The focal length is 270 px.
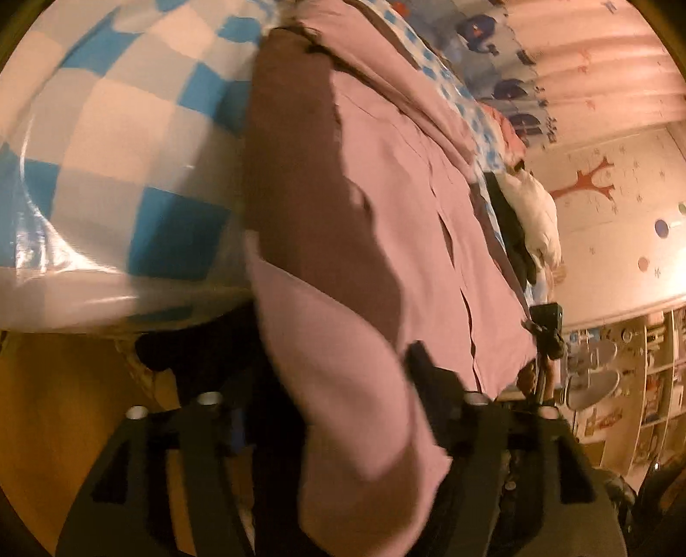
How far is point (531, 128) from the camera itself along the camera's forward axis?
1249 millimetres

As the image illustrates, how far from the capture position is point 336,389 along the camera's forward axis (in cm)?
8.2

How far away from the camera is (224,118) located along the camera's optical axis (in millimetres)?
145

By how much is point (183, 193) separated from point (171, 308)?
63 mm

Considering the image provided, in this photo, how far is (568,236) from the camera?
4.509 feet

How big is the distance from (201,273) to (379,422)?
11.7 cm

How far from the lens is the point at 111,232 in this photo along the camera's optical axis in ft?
0.304

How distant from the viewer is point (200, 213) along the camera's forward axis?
133mm

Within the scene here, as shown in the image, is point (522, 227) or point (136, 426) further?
point (522, 227)

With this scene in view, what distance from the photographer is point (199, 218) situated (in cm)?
13.3

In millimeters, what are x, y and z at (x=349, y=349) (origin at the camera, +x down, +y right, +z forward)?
(23, 2, 86)

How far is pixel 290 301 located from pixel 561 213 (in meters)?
2.122

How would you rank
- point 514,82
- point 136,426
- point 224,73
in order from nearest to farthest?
point 136,426 < point 224,73 < point 514,82

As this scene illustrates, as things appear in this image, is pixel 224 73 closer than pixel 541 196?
Yes

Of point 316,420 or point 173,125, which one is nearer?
point 316,420

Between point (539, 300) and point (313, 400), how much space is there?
116.5 centimetres

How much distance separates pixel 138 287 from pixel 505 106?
72.19 inches

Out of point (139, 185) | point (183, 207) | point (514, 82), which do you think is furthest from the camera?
point (514, 82)

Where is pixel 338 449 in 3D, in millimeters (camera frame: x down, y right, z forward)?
(56, -1, 76)

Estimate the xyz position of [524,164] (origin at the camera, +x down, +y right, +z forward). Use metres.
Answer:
(-0.881, 1.400, 1.586)

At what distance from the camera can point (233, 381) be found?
0.273ft

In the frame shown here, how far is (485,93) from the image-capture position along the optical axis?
102.3 centimetres

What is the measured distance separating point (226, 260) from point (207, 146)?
73 millimetres
